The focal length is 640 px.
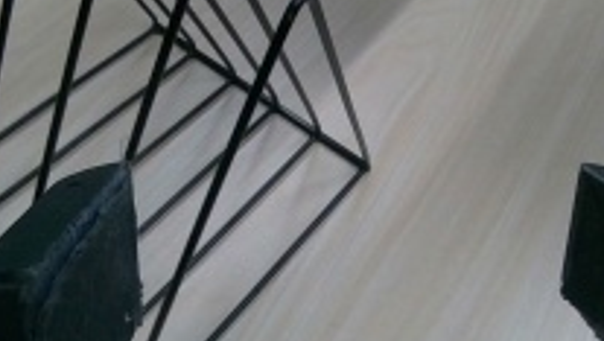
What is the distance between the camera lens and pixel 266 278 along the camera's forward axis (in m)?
0.31

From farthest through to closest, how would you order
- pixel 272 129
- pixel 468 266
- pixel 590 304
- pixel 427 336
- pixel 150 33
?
pixel 150 33, pixel 272 129, pixel 468 266, pixel 427 336, pixel 590 304

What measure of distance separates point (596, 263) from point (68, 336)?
0.242 ft

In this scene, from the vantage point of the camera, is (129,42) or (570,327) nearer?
(570,327)

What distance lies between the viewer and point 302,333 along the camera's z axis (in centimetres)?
29.6

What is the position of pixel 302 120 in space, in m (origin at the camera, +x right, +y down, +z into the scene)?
(0.000, -0.028, 0.361)

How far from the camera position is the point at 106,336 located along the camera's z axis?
84mm

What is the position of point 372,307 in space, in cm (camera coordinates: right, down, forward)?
(3.4, 6.6, 30.7)

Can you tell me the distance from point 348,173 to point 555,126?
0.14 metres

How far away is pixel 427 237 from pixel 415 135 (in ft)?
0.22

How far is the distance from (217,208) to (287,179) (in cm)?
4.2

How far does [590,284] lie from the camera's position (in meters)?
0.10

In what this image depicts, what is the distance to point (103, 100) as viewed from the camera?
0.36 metres

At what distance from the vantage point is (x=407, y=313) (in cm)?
30.8

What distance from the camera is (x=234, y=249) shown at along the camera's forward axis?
315 mm

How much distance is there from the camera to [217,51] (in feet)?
1.16

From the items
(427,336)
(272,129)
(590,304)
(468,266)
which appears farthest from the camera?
(272,129)

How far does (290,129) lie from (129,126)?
8.9 centimetres

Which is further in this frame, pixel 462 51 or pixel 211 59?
pixel 462 51

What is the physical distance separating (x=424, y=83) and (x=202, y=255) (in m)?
0.18

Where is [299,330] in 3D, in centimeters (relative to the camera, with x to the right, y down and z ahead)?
(-0.1, 7.5, 29.6)

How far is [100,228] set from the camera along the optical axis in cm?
8.1

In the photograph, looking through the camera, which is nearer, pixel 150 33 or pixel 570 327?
pixel 570 327
